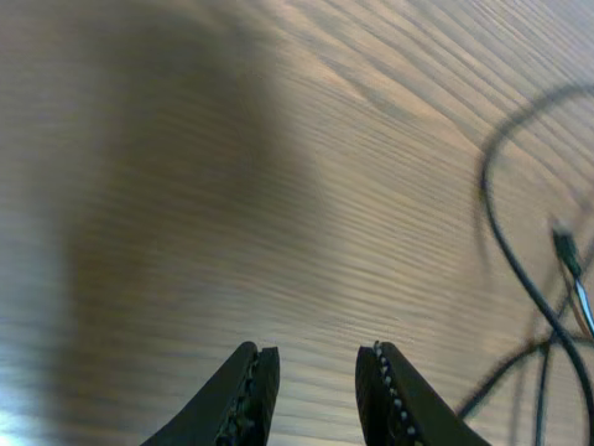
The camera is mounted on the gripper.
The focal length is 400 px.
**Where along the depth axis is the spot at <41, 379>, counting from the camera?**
about 13.9 cm

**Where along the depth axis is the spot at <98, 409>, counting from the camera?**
about 14.4 cm

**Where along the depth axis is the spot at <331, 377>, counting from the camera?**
about 18.1 cm

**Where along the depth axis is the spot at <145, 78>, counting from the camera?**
about 16.2 cm

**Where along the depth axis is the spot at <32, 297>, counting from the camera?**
about 14.0 cm

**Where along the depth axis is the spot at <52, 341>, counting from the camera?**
about 14.1 cm

